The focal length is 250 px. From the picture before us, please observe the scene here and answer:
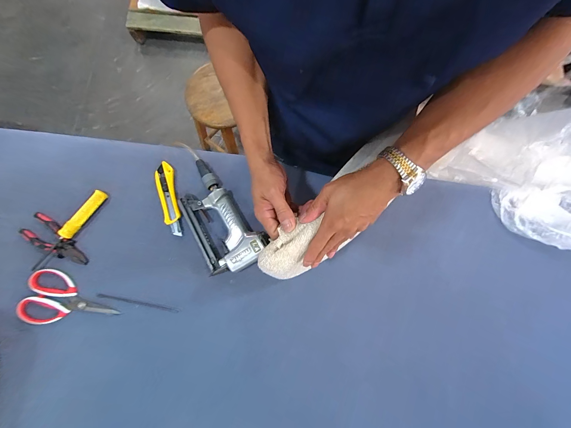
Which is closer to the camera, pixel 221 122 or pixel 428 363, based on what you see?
pixel 428 363

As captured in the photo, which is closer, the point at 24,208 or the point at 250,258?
the point at 250,258

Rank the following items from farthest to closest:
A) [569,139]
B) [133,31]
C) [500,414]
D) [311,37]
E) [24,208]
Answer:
[133,31], [569,139], [24,208], [500,414], [311,37]

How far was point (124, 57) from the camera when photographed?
1.488m

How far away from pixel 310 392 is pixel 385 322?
20.2 centimetres

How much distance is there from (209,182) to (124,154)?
23.0 centimetres

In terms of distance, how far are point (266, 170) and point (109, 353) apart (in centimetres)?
46.3

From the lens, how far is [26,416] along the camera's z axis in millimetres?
463

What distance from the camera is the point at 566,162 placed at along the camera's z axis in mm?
798

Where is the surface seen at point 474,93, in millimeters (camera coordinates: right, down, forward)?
(201, -128, 271)

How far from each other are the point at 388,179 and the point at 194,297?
1.417 feet

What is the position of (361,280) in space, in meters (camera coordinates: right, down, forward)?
(0.164, 0.142, 0.545)

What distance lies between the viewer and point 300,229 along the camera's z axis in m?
0.361

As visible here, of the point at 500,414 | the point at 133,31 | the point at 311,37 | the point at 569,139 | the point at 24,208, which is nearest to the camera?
the point at 311,37

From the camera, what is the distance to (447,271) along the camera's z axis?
0.516 metres

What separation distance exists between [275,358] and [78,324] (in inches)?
15.50

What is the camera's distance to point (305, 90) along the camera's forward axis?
30.9 centimetres

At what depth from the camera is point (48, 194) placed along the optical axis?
21.81 inches

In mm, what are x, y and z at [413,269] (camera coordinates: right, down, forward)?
(269, 117, 532)

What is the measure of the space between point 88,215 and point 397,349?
0.691m

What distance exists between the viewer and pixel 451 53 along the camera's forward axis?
0.209 meters

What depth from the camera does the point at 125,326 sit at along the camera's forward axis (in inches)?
19.48

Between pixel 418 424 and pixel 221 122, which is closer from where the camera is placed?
pixel 418 424
